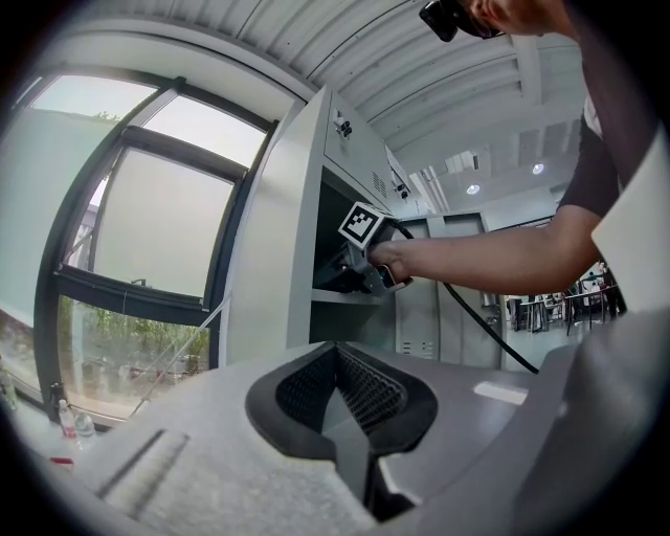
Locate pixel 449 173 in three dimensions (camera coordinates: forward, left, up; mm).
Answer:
(3670, -3419, 2770)

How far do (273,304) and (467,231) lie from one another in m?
0.459

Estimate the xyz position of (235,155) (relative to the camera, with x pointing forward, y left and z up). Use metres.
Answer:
(0.821, 0.663, 0.742)

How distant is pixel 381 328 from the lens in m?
0.385

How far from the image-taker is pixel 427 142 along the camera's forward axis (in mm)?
1322

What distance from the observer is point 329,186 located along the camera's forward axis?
298 mm

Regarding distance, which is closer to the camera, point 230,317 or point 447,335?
point 447,335

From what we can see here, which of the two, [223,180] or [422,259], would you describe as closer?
[422,259]

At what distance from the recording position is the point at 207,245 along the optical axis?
0.698 metres

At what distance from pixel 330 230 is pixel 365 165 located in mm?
222

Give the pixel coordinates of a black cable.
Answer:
[491,331]

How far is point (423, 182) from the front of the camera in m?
4.111

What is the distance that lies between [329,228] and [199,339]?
31.47 inches

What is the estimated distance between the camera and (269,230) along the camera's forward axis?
28.2 cm

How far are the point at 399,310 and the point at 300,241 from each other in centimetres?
28.4

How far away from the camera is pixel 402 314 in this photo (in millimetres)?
350

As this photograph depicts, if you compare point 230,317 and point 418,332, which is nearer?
point 418,332

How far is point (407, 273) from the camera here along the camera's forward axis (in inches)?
9.48
